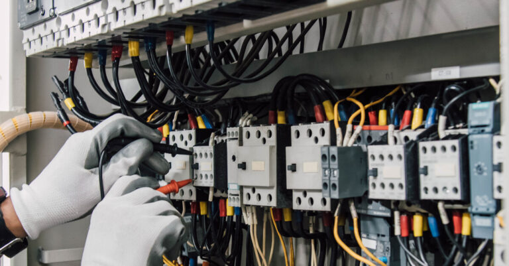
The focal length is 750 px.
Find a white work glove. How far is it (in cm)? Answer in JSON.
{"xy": [82, 173], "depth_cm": 78.6}
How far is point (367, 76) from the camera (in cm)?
79.5
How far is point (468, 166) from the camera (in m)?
0.691
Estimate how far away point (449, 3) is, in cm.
79.0
